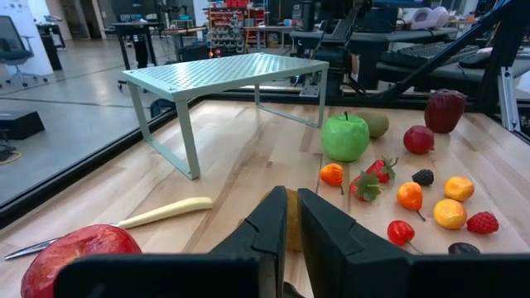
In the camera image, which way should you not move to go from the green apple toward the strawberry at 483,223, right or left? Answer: left
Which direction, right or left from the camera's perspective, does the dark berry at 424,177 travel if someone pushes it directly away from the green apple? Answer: right
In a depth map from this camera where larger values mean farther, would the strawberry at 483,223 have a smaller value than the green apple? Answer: yes
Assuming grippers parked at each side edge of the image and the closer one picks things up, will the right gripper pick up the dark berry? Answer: yes
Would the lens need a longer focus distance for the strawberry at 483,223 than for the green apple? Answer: no
